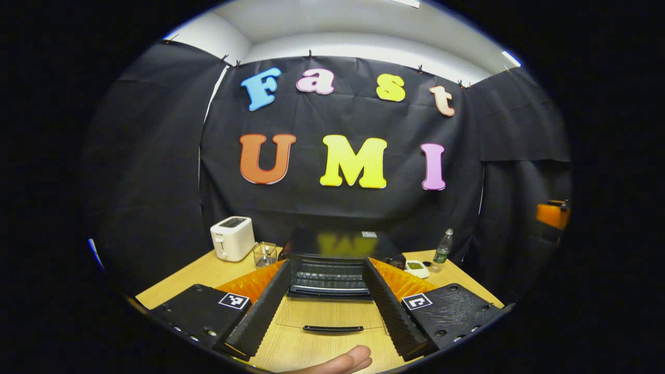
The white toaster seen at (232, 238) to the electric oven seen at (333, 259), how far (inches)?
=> ~14.8 in
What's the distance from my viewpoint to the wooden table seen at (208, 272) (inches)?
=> 15.2 in, roughly.
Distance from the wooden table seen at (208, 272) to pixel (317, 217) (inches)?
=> Close to 22.1 in.
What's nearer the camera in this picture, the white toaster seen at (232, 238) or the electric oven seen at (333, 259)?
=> It looks like the electric oven is nearer.
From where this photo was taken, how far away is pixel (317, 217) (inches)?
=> The depth is 30.5 in.
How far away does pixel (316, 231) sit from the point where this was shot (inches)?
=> Its depth is about 21.1 in.
